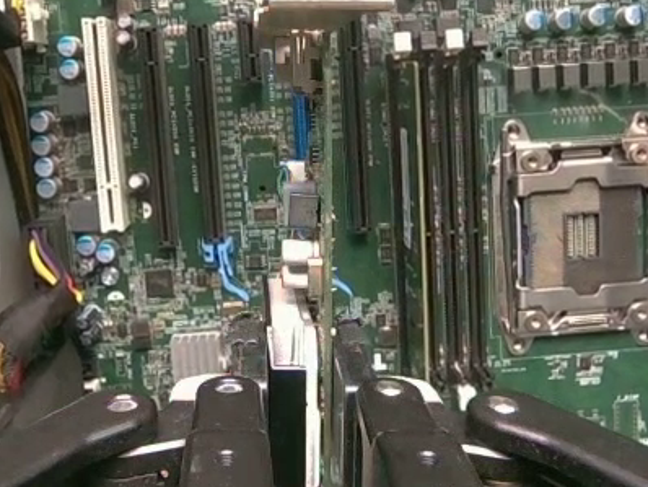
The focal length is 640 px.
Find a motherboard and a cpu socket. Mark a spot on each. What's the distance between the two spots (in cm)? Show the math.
Motherboard: pixel (544, 233), depth ≈ 27.2 cm
Cpu socket: pixel (580, 202), depth ≈ 27.1 cm
Offset across the image ≈ 2.0 cm
Depth offset = 27.2 - 27.1 = 0.1 cm
Distance = √(offset across the image² + depth offset²) = √(2.0² + 0.1²) = 2.0 cm
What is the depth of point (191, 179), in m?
0.270
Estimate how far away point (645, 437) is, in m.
0.285
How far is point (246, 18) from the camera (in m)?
0.264
